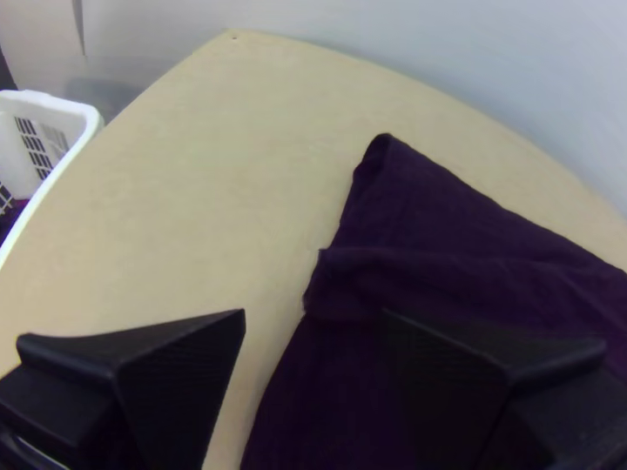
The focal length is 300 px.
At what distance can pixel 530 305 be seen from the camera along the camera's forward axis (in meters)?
0.167

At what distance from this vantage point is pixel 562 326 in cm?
16.5

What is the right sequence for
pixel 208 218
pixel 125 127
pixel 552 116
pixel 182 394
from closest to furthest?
pixel 182 394 < pixel 208 218 < pixel 125 127 < pixel 552 116

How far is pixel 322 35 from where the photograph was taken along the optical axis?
337 mm

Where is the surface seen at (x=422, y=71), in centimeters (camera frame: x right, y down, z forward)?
(14.6, -21.9, 34.1)

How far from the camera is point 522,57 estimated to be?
0.870 ft

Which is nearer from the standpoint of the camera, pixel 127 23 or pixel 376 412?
pixel 376 412

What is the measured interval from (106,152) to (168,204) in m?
0.094

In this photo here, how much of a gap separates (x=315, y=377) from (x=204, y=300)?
0.078m

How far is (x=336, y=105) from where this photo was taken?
276 millimetres

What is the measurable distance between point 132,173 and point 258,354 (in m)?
0.168

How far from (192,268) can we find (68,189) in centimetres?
14.3

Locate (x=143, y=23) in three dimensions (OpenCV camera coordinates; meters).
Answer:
(-0.284, -0.359, 0.350)

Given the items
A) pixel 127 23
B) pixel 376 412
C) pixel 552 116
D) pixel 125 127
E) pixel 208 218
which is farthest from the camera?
pixel 127 23

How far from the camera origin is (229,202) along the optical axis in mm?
204

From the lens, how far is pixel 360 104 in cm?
28.5

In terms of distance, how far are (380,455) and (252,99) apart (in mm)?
302

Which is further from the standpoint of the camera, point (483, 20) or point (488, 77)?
point (488, 77)

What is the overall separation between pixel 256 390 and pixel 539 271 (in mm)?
210

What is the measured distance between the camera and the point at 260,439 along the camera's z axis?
0.424ft

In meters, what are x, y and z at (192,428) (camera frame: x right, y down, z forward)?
(-0.032, 0.052, 0.064)

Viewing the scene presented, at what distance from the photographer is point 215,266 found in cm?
17.9
